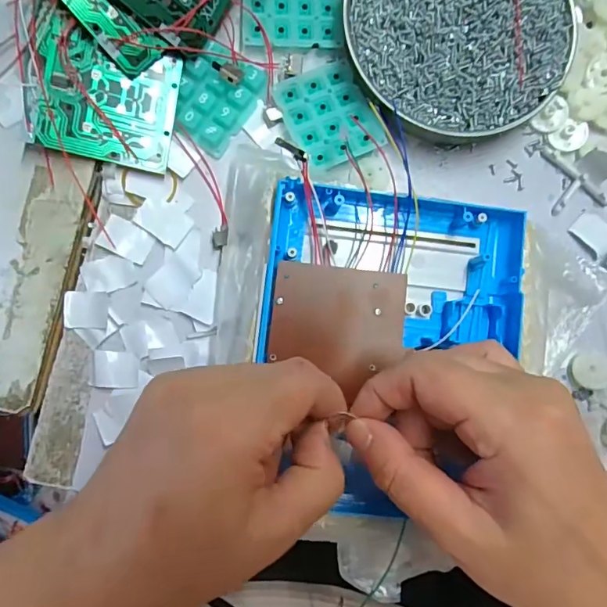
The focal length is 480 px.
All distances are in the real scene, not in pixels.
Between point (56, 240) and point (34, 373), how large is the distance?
7.3 centimetres

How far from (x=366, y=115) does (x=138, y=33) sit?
5.27 inches

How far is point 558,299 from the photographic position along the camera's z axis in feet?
0.920

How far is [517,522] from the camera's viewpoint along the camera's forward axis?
0.158m

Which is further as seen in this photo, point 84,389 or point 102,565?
point 84,389

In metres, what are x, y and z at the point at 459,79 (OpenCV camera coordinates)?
(0.092, -0.131, 0.280)

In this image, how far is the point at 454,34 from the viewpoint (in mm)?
279

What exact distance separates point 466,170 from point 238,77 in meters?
0.148

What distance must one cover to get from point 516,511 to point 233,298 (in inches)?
6.25

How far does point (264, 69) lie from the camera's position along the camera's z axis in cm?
28.4

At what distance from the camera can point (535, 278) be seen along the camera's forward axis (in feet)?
0.846

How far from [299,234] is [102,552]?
6.53 inches

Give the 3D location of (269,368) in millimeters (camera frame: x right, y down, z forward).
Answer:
(-12, 24, 174)

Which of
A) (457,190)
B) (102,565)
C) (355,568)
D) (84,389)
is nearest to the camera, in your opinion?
(102,565)

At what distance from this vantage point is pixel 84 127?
0.842 ft

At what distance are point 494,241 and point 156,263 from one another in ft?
0.621

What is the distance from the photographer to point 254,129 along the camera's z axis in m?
0.286

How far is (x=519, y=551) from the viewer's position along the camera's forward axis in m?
0.160

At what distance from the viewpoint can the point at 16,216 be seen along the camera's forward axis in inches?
10.29

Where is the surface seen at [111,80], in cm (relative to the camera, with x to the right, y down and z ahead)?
(-10.5, -12.2, 26.1)

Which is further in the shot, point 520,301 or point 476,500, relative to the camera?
point 520,301

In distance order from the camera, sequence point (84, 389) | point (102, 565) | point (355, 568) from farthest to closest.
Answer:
point (84, 389)
point (355, 568)
point (102, 565)

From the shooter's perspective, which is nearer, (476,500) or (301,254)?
(476,500)
